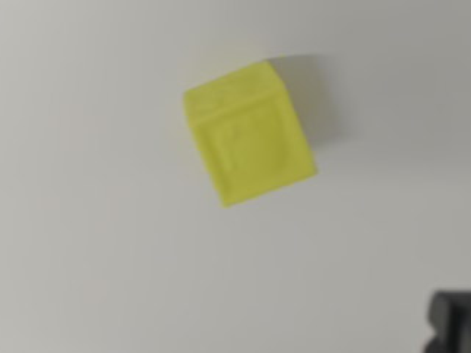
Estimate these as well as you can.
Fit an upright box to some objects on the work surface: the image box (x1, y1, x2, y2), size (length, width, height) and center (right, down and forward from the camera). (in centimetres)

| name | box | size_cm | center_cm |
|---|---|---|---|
| yellow cube | [184, 62, 317, 207] | [6.1, 5.4, 5.0] | [0.5, -2.8, 41.9] |

